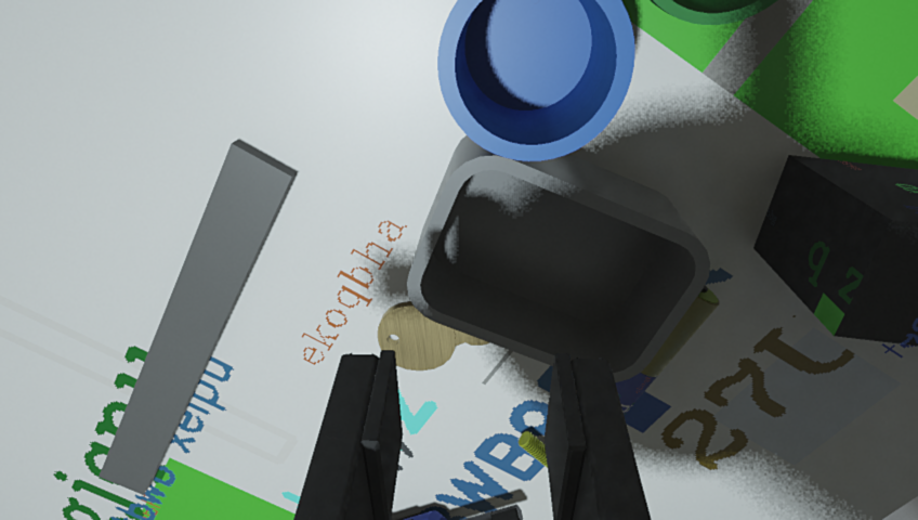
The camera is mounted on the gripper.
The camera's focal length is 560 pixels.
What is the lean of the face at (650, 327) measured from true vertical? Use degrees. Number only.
0
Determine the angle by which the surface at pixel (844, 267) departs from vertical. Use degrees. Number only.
0
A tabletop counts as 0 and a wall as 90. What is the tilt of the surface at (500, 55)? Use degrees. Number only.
0
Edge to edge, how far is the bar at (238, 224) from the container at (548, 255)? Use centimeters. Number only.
3.9
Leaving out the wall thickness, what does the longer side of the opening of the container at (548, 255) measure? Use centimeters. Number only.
6.1
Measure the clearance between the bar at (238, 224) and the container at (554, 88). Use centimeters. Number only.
5.3
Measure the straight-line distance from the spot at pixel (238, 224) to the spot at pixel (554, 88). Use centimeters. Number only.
9.7
